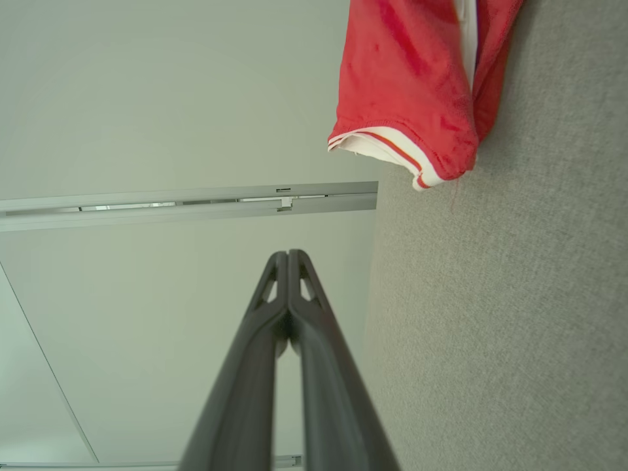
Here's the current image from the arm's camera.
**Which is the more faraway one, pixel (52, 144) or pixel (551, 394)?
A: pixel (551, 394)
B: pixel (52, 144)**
B

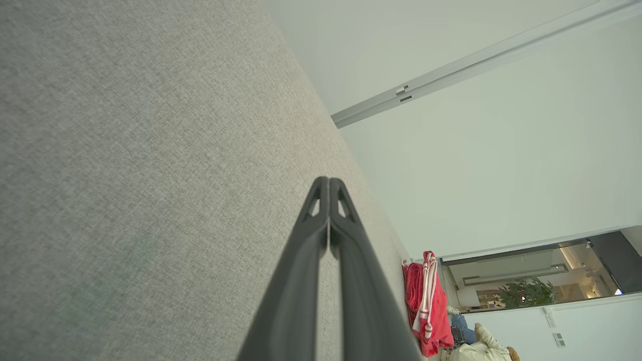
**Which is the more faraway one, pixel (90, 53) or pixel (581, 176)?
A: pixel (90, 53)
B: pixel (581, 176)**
B

